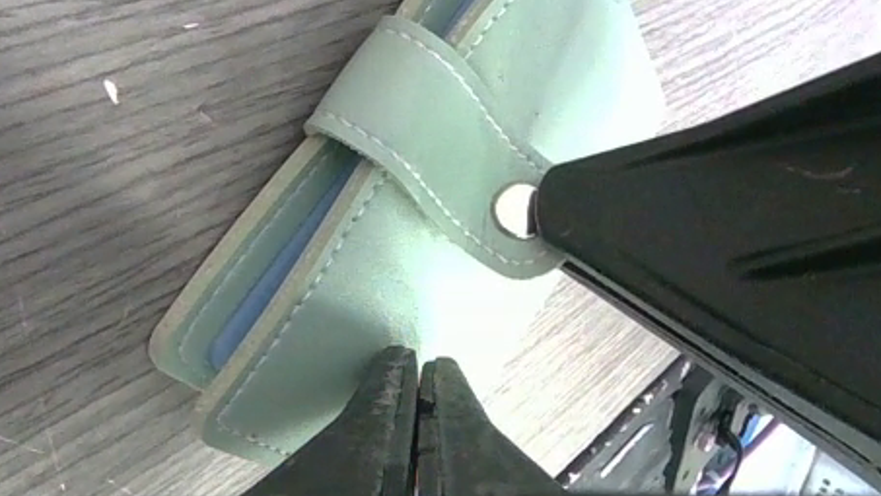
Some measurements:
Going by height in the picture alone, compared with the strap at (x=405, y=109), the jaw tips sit lower.
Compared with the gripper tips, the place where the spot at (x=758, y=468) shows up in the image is lower.
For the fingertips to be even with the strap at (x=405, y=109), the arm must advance 1.5 centimeters.
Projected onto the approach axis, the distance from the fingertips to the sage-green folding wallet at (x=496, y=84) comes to 2.7 centimeters.
